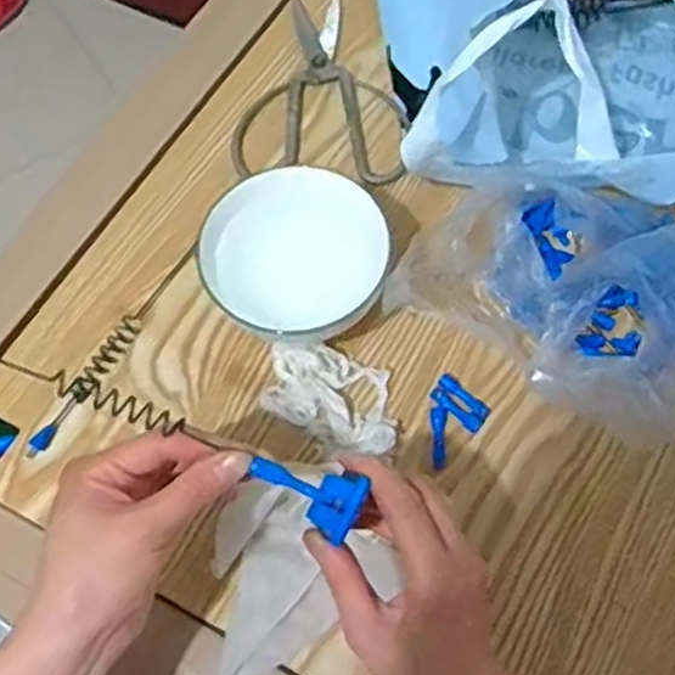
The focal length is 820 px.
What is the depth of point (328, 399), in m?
0.494
